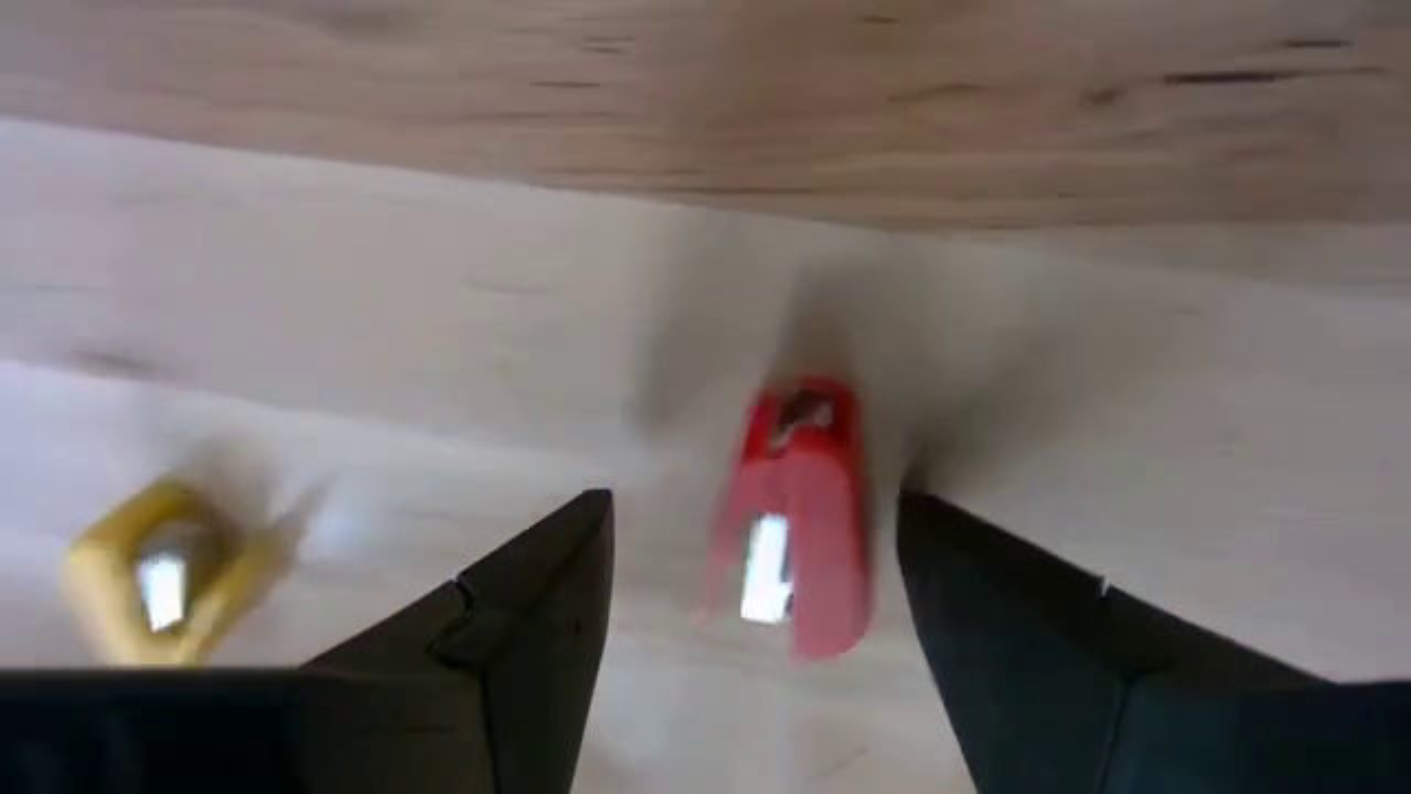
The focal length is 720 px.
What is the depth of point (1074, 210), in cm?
8.7
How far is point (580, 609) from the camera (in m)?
0.079
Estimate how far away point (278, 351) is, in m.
0.122
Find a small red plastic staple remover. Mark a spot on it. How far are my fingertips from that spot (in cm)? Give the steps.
Where the fingertips would meet: pixel (776, 528), depth ≈ 11.0 cm
Small red plastic staple remover: pixel (790, 510), depth ≈ 9.4 cm
Ahead = object depth - fingertip depth = 9.4 - 11.0 = -1.6 cm
Right of the fingertips ≈ 0.0 cm
Down from the fingertips ≈ -0.5 cm
Distance = √(ahead² + right² + down²) = √((-1.6)² + 0.0² + (-0.5)²) = 1.7 cm
